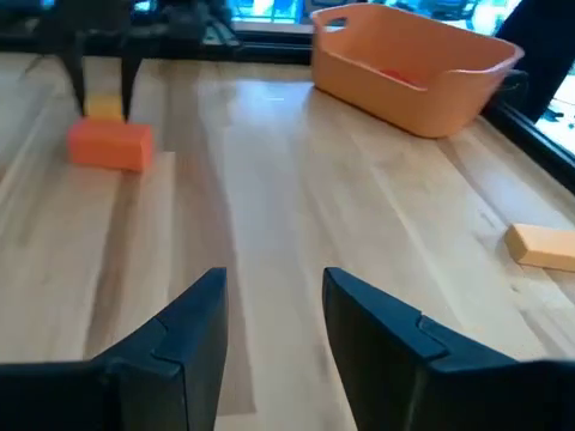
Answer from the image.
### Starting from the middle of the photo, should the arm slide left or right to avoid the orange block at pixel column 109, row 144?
right

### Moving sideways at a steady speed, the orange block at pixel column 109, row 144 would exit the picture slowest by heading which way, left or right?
right

